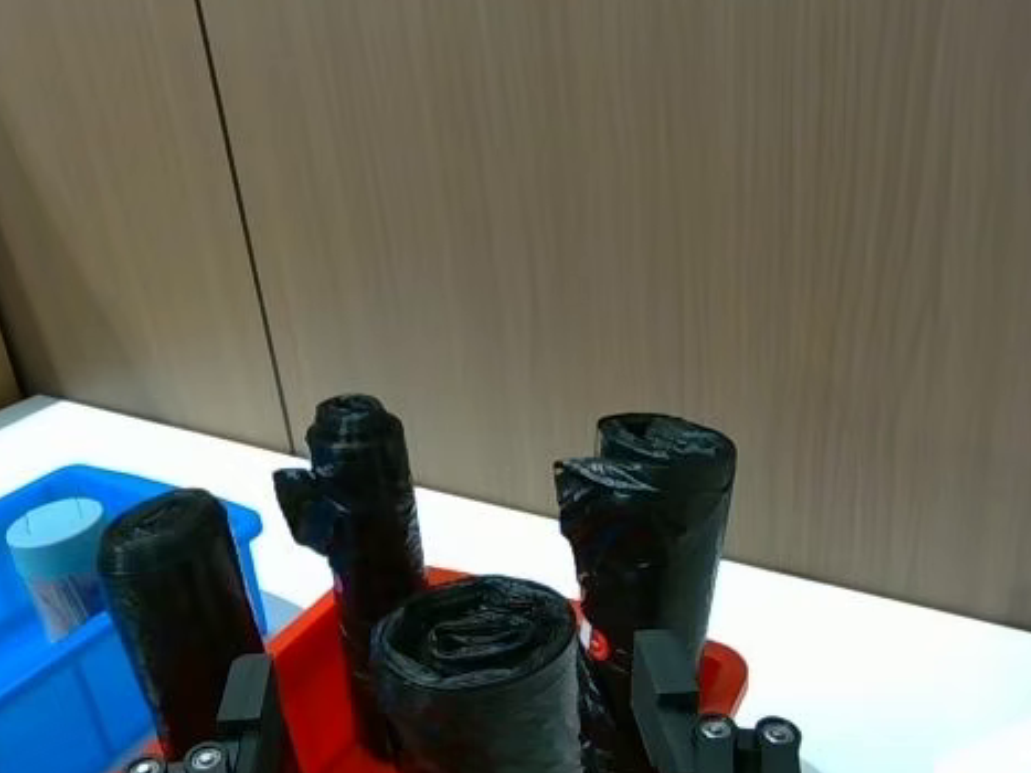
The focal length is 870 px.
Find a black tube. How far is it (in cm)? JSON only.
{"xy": [475, 654], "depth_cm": 19.7}
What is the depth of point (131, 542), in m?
0.260
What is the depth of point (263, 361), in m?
0.678
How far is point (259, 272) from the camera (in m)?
0.642
